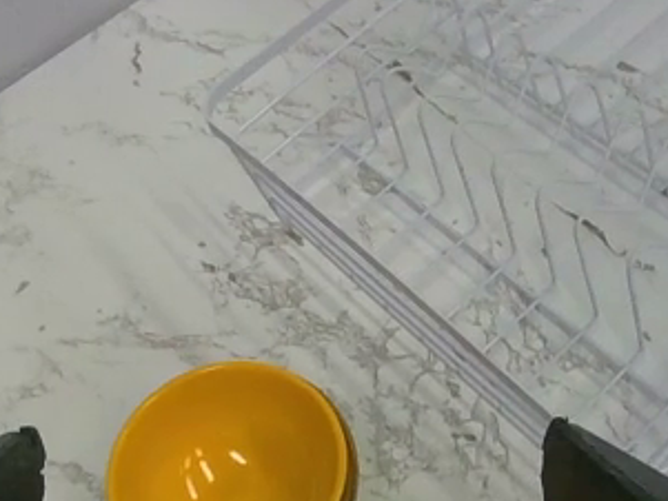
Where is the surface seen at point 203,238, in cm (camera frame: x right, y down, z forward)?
(-8.7, -0.7, 57.8)

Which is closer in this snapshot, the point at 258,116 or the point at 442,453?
the point at 442,453

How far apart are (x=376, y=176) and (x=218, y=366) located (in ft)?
0.690

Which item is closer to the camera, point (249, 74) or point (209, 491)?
point (209, 491)

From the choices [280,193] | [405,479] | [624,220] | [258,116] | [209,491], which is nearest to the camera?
[209,491]

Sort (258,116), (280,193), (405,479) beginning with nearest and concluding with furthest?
(405,479) → (280,193) → (258,116)

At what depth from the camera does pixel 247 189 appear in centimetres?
59.4

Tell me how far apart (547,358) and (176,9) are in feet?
1.321

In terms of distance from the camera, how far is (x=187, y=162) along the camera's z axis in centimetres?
61.4

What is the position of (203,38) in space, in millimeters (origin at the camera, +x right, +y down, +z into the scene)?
(-100, -160, 677)

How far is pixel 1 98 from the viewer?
2.217 ft

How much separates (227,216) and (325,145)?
0.083m

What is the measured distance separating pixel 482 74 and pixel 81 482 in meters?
0.378

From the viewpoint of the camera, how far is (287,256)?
1.842 feet

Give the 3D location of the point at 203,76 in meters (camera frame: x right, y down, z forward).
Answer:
(-0.097, -0.128, 0.656)

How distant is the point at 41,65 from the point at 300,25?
208mm

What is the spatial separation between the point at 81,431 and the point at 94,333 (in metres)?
0.066

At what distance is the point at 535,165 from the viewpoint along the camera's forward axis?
1.872 ft

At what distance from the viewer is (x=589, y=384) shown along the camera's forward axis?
19.20 inches

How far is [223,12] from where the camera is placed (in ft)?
2.259

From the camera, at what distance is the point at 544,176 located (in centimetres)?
56.5

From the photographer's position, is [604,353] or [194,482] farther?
[604,353]

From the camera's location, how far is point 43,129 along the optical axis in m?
0.652
